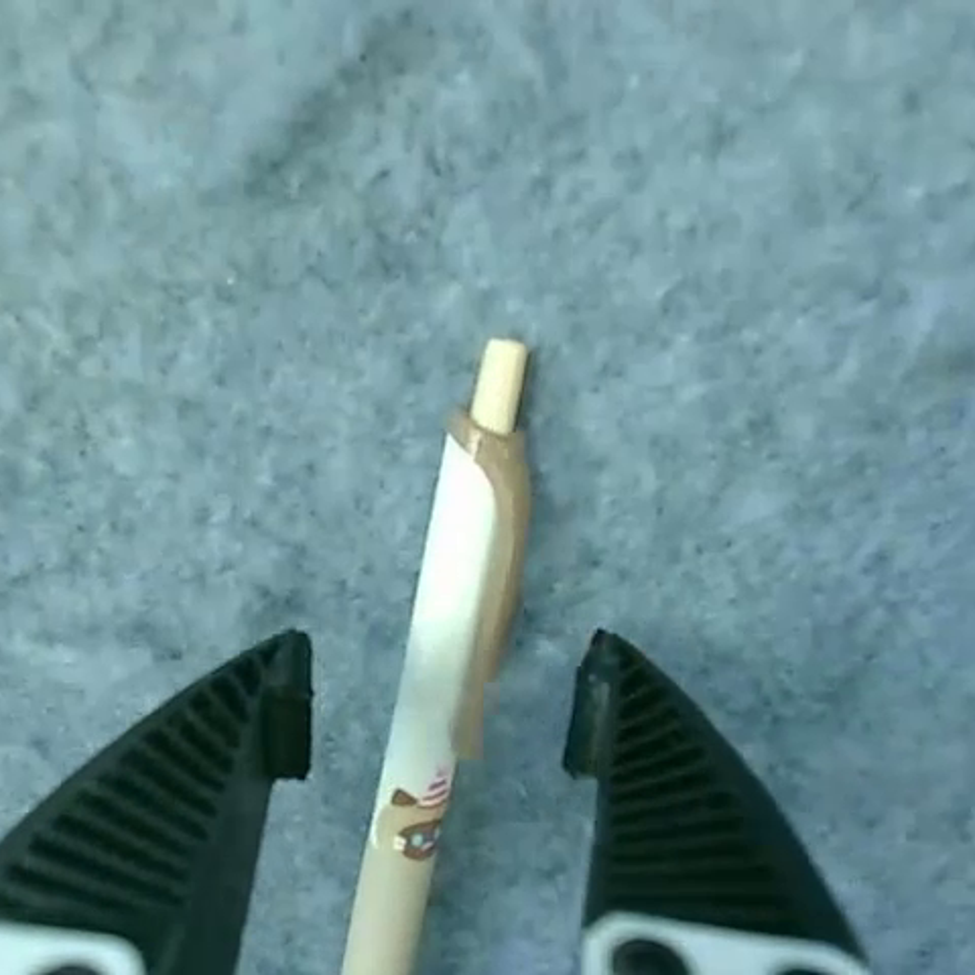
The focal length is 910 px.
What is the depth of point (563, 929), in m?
0.157
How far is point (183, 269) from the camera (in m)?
0.119
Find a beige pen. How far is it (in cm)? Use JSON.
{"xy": [443, 648], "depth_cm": 12.8}
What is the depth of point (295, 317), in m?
0.121
